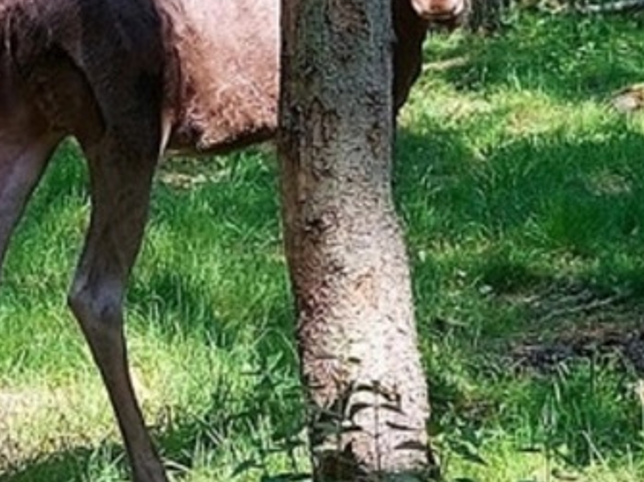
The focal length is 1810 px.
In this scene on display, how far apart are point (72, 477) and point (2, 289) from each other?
2.31 meters

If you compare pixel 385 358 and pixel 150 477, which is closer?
pixel 385 358

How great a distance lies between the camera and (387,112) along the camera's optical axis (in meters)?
4.14

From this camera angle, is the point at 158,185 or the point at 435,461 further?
the point at 158,185

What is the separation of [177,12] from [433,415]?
1.56 metres

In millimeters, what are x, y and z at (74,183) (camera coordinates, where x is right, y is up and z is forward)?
(-1377, 322, 10140)

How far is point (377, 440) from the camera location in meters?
4.13

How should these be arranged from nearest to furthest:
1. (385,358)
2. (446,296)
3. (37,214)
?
(385,358)
(446,296)
(37,214)

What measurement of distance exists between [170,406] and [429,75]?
27.9ft

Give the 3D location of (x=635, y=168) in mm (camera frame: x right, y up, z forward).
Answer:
(1674, 389, 9613)

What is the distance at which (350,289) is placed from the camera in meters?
4.11

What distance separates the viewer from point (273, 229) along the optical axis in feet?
28.9

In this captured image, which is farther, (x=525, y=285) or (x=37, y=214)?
(x=37, y=214)

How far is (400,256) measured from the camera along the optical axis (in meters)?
4.17

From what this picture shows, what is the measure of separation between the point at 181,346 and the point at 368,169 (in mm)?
2726

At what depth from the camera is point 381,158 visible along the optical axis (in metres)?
4.13

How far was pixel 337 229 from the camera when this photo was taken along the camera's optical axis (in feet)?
13.5

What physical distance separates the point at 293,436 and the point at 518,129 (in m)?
6.58

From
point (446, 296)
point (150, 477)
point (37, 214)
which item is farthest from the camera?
point (37, 214)

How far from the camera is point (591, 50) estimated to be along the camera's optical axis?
14.9m

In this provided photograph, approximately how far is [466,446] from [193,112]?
1.26 meters

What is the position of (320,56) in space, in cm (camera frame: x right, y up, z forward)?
(0, 42, 408)

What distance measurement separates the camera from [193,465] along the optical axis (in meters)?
5.53
